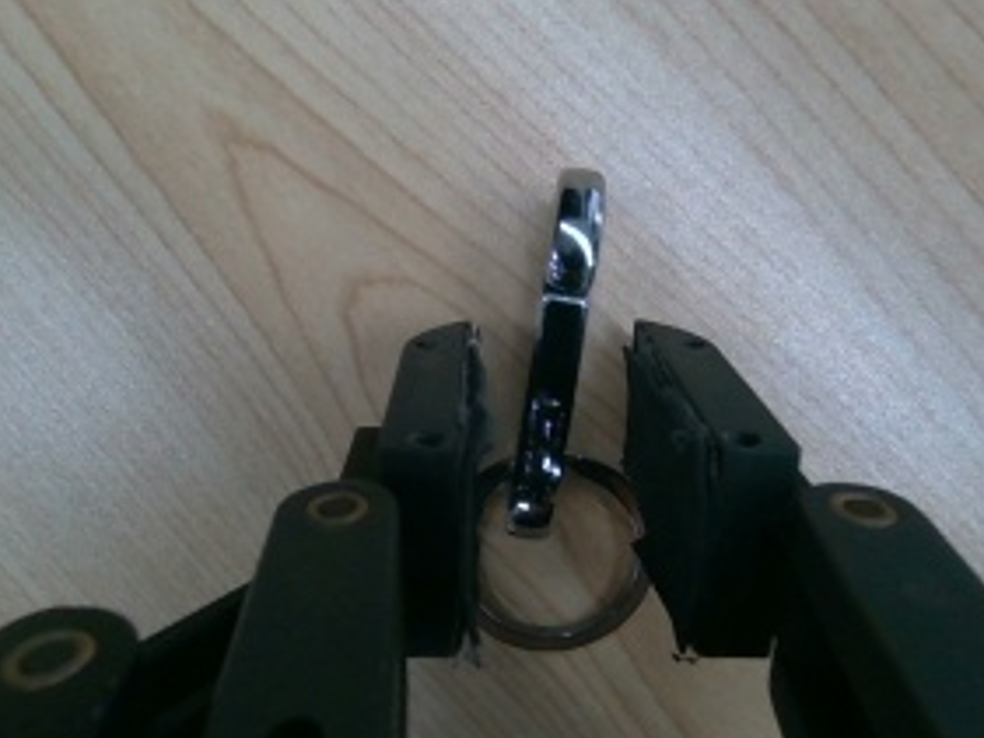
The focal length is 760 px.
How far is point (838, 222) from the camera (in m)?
0.112
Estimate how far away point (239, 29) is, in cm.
11.2
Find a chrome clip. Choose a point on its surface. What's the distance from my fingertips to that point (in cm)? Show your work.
Where the fingertips would meet: at (549, 386), depth ≈ 11.2 cm
Chrome clip: at (558, 344), depth ≈ 9.0 cm
Ahead = object depth - fingertip depth = 9.0 - 11.2 = -2.2 cm
Right of the fingertips ≈ -0.1 cm
Down from the fingertips ≈ -0.6 cm
Straight-line distance = sqrt(ahead^2 + right^2 + down^2) = sqrt((-2.2)^2 + (-0.1)^2 + (-0.6)^2) = 2.3 cm
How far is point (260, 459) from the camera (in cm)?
11.2
